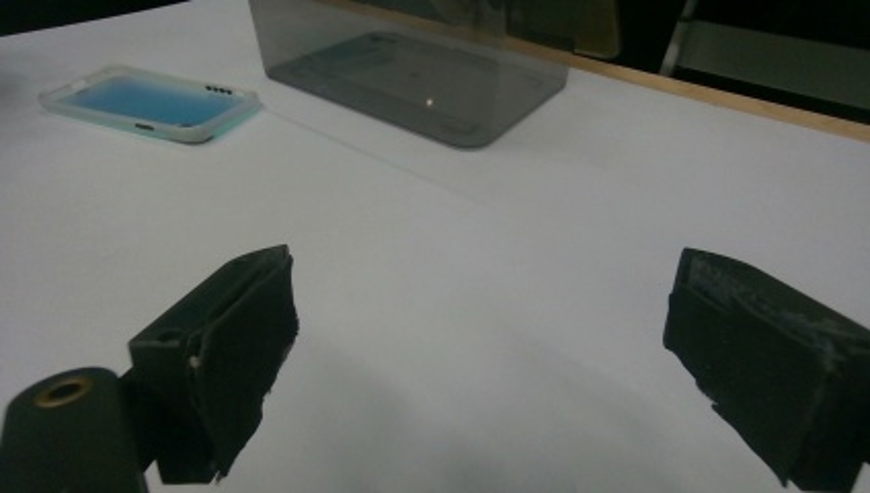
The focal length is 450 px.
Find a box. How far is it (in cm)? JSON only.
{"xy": [409, 60], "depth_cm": 28.2}
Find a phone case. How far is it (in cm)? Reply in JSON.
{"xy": [134, 99], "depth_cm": 34.2}
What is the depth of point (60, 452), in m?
0.051
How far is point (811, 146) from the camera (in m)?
0.319
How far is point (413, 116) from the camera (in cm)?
30.6
